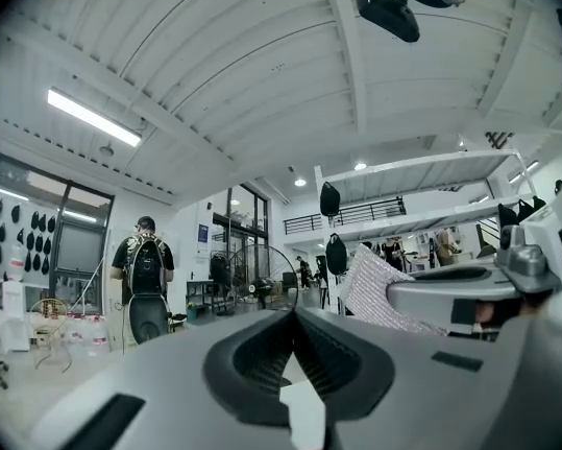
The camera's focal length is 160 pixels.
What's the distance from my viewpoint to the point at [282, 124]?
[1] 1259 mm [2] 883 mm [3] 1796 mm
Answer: [3] 1796 mm
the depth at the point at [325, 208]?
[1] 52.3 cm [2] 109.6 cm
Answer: [2] 109.6 cm
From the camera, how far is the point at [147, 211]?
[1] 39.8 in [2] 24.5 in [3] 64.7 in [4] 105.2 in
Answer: [4] 105.2 in
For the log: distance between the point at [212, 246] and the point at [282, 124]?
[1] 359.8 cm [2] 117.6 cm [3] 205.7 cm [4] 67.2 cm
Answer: [1] 359.8 cm
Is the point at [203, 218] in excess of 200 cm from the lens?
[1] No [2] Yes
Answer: [2] Yes
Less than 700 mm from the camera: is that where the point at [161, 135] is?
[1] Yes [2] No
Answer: [2] No
